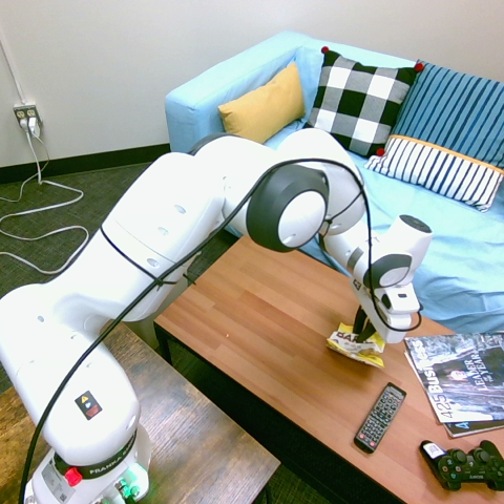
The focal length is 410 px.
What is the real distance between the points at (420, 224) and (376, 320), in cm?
23.9
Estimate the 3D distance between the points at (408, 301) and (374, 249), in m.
0.16
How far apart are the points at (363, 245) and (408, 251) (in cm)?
8.7
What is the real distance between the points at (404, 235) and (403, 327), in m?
0.20
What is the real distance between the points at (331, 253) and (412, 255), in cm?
14.9
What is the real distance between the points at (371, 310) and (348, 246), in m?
0.21
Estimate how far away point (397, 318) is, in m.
0.83
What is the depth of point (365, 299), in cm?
94.1
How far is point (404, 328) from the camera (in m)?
0.84
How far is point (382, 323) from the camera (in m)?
0.88
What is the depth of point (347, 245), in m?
0.80
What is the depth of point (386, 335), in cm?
85.5
